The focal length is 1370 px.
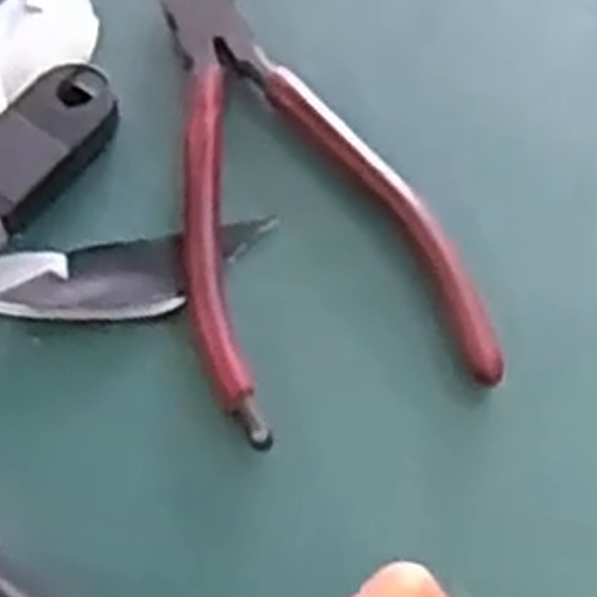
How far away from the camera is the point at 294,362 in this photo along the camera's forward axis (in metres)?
0.341

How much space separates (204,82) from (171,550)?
4.98 inches

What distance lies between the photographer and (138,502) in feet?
1.072

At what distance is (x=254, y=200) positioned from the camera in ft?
1.176

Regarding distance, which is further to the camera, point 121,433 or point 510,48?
point 510,48

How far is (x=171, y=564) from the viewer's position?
0.318 m

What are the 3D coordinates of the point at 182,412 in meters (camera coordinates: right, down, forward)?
(-0.029, 0.028, 0.337)

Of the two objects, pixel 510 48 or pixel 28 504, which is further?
pixel 510 48

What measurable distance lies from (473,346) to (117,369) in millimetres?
89

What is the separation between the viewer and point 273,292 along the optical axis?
349 millimetres

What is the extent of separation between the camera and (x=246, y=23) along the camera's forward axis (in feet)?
1.239

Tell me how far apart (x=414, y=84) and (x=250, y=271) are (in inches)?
2.82

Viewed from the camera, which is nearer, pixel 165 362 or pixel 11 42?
pixel 165 362

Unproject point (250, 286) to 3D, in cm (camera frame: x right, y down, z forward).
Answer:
(-1.2, -0.3, 35.0)

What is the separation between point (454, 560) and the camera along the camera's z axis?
1.049 feet

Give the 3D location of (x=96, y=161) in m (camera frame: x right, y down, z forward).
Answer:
(-0.055, -0.038, 0.372)

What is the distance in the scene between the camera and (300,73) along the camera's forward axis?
14.54 inches

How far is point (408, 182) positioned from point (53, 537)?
12.6cm

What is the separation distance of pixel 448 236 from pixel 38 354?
108 millimetres

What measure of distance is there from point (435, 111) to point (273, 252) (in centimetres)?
6.1

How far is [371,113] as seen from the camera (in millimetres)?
367
